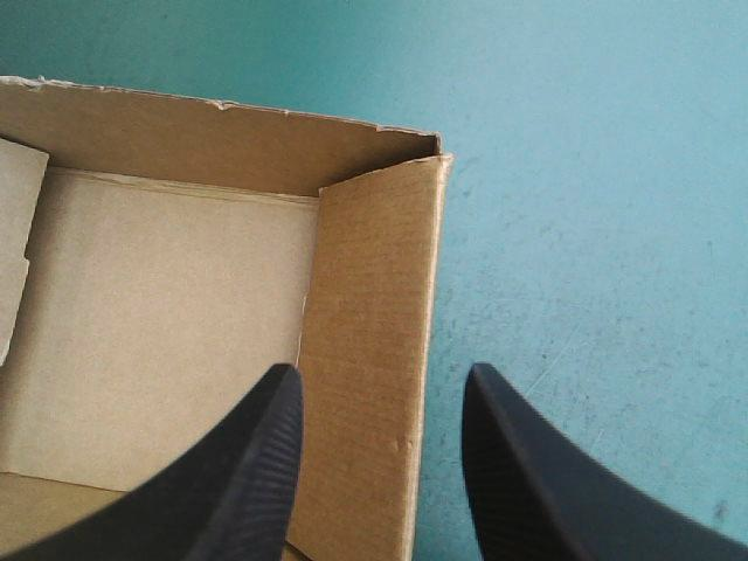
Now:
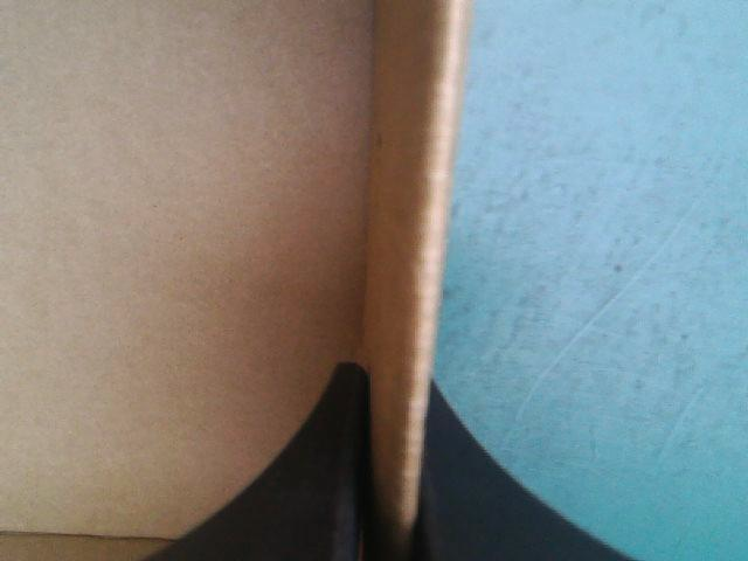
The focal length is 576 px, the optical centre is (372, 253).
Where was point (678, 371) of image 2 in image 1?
[586, 418]
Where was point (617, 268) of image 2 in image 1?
[543, 356]
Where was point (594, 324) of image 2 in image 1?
[534, 388]
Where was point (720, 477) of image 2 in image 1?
hidden
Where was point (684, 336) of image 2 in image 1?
[587, 396]
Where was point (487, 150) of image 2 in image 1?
[469, 293]
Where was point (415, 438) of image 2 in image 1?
moved
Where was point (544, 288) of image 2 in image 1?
[504, 367]
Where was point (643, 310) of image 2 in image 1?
[561, 380]
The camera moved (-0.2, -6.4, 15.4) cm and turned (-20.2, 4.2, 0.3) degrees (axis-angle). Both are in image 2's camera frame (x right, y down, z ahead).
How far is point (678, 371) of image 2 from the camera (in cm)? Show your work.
In image 1: (586, 418)
Lens distortion: small
Corrected for the turn = (586, 418) rotated by (20.2, -4.2, -0.3) degrees = (533, 208)
Parallax in y = 208 - 371 = -163 px
Pixels from centre = 208 - 253 = -45 px
Depth = (focal length * move down - pixels from centre * move ahead) / parallax = (576 * (-6.4) - (-45) * 15.4) / (-163) = (-3686.4 - (-693)) / (-163) = -2993.4 / (-163) = 18.4 cm
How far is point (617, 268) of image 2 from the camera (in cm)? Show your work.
In image 1: (543, 356)
Lens distortion: small
Corrected for the turn = (543, 356) rotated by (20.2, -4.2, -0.3) degrees = (498, 150)
Parallax in x = 498 - 617 = -119 px
Pixels from centre = 498 - 372 = 126 px
Depth = (focal length * move right - pixels from centre * move ahead) / parallax = (576 * (-0.2) - 126 * 15.4) / (-119) = (-115.2 - 1940.4) / (-119) = -2055.6 / (-119) = 17.3 cm
